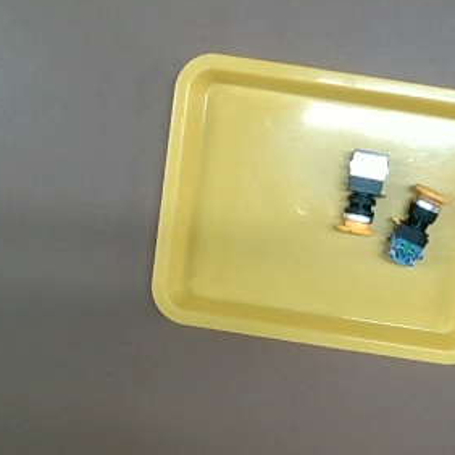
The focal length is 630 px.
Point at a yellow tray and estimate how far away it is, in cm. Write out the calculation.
Location: (254, 258)
Edges: (314, 342), (354, 74)
Size in pixels = √((354 − 314)² + (342 − 74)²) = 271 px
True size ≈ 26.3 cm
Depth = focal length × true size / size in pixels = 630 × 26.3 / 271 = 61.1 cm
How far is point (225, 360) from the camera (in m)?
0.653
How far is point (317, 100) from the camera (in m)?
0.615
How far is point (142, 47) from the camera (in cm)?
61.4
